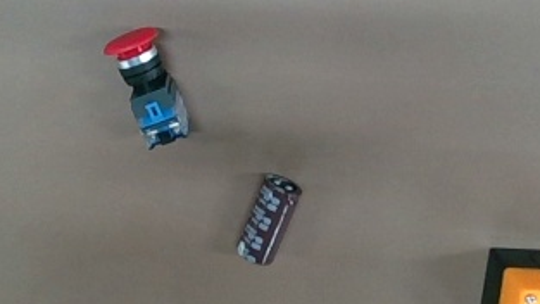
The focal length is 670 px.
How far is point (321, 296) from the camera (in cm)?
52.9
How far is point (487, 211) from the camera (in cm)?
51.1
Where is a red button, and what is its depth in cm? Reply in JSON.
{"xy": [133, 44], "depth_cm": 44.8}
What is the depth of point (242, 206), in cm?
51.0
